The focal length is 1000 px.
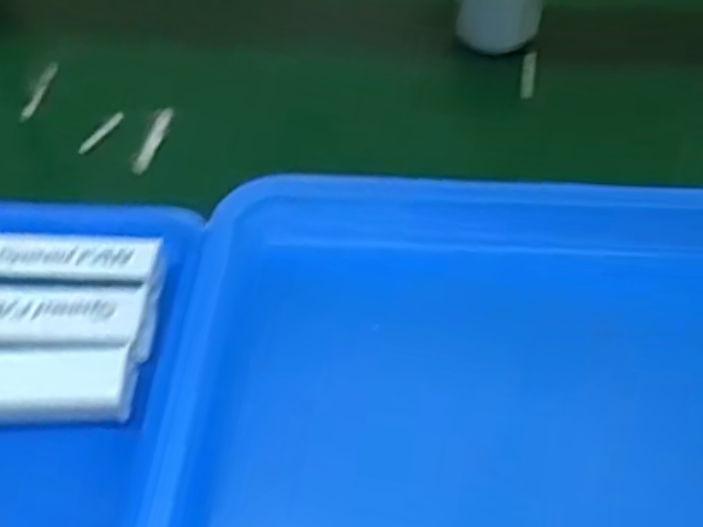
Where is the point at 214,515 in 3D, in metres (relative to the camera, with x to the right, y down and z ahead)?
(-0.064, 0.117, 0.469)

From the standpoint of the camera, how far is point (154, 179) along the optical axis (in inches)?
37.06

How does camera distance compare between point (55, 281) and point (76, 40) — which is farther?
point (76, 40)

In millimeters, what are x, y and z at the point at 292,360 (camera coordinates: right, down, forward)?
(-30, 49, 510)

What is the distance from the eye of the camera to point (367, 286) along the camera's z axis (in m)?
0.521

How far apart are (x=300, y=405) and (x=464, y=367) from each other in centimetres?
8.6

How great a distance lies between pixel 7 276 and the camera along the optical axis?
21.23 inches

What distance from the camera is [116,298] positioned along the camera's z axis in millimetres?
527

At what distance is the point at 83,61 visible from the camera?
0.929 meters

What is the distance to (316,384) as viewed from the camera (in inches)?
19.99

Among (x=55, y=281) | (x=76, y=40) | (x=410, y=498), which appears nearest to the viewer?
(x=410, y=498)

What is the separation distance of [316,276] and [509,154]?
38.0 centimetres

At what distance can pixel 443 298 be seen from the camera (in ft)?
1.707

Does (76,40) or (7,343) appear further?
(76,40)

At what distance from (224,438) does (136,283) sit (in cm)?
10.2

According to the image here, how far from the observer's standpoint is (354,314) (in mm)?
519

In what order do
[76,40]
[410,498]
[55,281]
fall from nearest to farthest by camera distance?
1. [410,498]
2. [55,281]
3. [76,40]

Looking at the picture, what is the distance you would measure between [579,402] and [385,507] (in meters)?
0.109

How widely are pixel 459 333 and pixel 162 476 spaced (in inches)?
6.49

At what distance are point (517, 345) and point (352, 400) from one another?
0.089 meters

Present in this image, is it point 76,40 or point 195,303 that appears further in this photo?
point 76,40

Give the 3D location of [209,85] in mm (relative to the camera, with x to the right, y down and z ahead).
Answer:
(-134, -169, 940)

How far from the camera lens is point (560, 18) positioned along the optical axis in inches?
34.74
